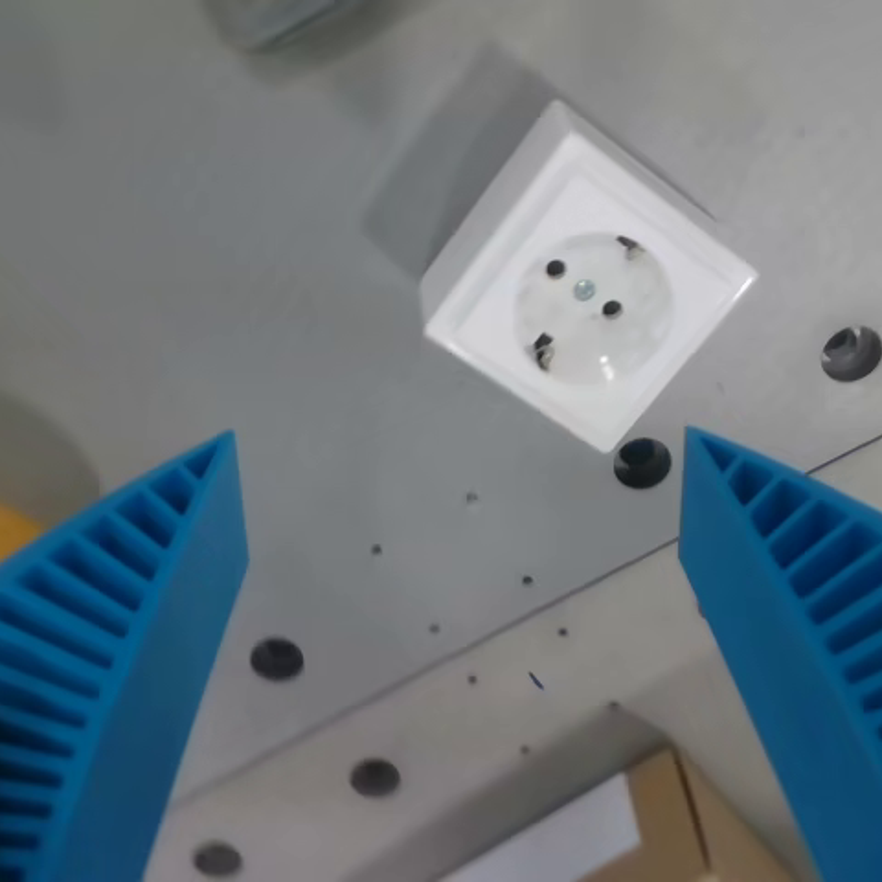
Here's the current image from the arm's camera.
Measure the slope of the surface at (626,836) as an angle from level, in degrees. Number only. 90
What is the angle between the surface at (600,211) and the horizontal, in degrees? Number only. 8
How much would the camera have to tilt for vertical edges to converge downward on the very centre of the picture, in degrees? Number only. 25
